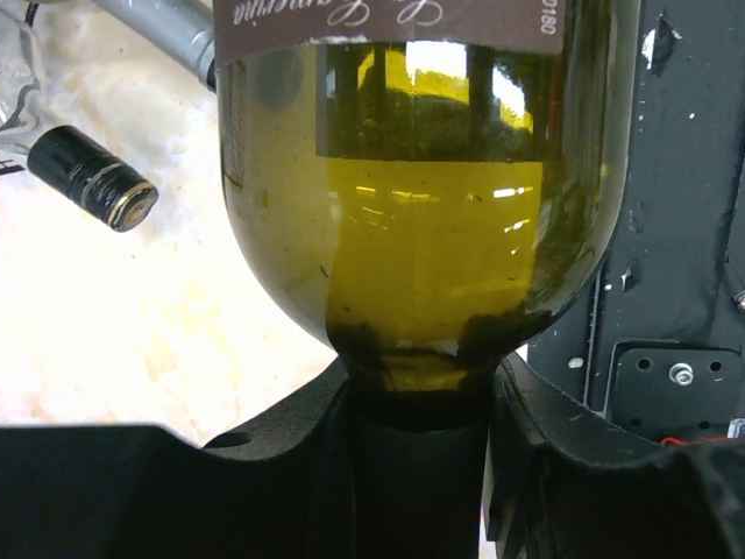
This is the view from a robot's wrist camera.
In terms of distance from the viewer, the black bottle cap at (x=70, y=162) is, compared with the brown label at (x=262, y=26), farther.
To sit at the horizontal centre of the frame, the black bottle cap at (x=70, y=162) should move right.
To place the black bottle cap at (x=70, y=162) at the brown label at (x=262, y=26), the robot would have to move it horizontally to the right in the image.
